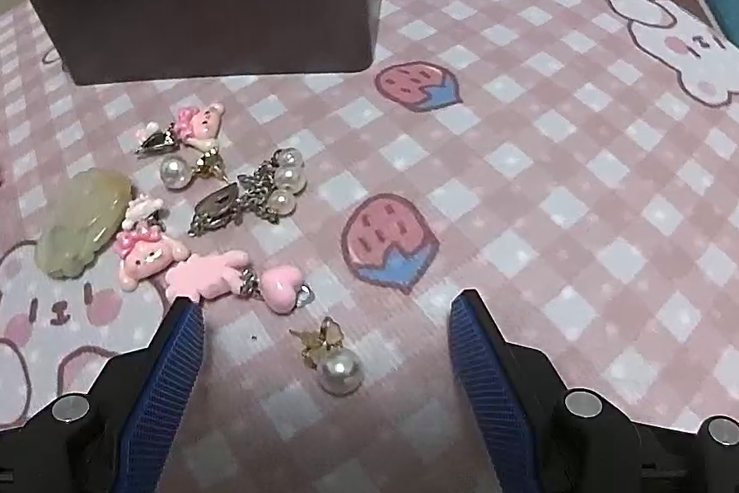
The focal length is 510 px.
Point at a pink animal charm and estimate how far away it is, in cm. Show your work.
Location: (145, 251)
Edges: (132, 227), (159, 273)
Span in the image = sqrt((159 - 132)^2 + (273 - 227)^2) = 53 px
Actual span ≈ 1.6 cm
Depth = focal length * actual span / span in the image = 510 * 1.6 / 53 = 15.4 cm
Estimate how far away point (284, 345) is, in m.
0.129
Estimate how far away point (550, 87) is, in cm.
17.4
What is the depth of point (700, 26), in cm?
18.6
